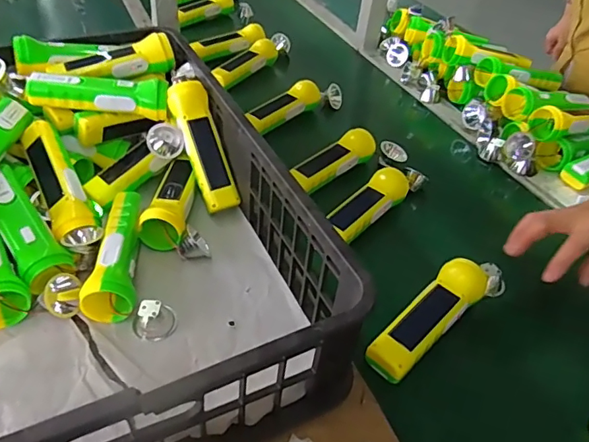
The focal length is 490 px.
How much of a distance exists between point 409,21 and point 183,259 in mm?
633

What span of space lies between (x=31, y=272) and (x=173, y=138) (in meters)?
0.23

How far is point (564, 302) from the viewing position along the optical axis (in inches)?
25.20

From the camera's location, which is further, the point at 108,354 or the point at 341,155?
the point at 341,155

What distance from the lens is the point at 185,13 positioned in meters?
0.99

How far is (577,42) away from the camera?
2.987 feet

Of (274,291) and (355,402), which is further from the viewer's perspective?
(274,291)

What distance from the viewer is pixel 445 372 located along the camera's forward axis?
0.54 meters

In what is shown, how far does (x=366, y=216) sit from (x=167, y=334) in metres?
0.27

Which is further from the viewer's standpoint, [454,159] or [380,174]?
[454,159]

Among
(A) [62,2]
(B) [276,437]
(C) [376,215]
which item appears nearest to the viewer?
(B) [276,437]

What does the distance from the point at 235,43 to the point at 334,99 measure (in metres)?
0.23

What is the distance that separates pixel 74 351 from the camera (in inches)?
17.88

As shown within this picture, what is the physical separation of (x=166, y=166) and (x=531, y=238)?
1.396ft

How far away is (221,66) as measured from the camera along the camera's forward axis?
840mm

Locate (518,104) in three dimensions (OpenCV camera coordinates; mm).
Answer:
(323, -169, 709)

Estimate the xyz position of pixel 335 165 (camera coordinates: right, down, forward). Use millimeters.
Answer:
(56, -77, 667)

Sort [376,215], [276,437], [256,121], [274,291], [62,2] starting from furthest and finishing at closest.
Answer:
[62,2]
[256,121]
[376,215]
[274,291]
[276,437]

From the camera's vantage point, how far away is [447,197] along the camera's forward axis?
32.36 inches

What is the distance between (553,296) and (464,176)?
9.44 inches

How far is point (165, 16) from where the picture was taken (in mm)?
768

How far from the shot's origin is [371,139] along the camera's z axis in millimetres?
692

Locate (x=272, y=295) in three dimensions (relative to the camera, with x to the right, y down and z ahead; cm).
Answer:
(-2.4, 7.9, 51.6)
